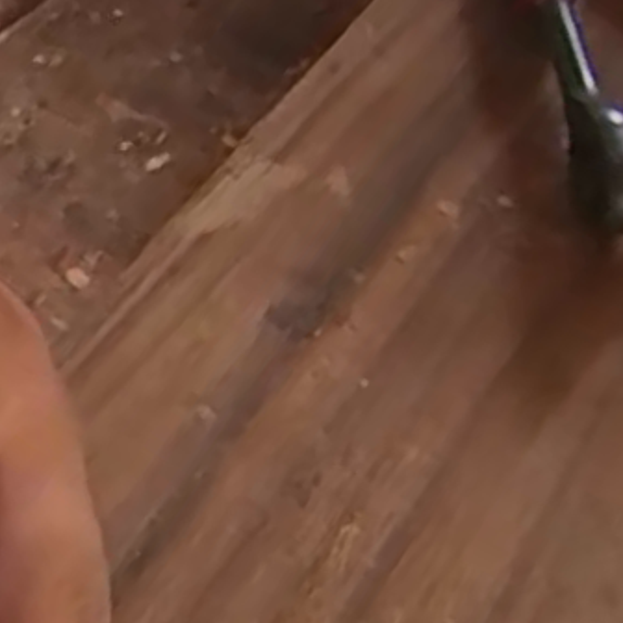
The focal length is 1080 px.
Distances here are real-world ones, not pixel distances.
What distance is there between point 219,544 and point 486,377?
8.5 centimetres

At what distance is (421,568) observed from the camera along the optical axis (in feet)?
0.90

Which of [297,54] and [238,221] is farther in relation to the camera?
[297,54]

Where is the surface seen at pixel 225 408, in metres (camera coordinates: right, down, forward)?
(-0.023, 0.027, 0.296)

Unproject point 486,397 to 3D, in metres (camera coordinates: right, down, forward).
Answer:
(0.048, 0.024, 0.294)

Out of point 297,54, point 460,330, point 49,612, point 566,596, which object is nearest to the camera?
point 49,612

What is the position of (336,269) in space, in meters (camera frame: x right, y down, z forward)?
(0.007, -0.012, 0.311)

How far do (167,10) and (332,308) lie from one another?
1050 millimetres

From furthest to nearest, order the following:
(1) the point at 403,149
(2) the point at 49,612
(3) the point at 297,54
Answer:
(3) the point at 297,54 > (1) the point at 403,149 > (2) the point at 49,612

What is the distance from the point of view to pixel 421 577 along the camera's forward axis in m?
0.27

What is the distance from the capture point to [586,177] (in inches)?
12.04

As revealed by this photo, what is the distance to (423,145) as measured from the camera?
1.092ft

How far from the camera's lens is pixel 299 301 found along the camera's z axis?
0.31m

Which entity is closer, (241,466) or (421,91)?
(241,466)

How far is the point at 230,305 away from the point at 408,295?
0.167 ft

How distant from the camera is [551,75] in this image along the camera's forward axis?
0.32 m

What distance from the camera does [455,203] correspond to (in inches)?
12.49

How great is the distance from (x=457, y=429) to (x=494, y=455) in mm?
12

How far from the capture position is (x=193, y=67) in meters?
1.26

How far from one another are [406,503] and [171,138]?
1.00m

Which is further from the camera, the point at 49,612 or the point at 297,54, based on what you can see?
the point at 297,54

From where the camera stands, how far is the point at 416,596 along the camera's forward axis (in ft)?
0.89

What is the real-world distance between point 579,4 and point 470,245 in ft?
0.30
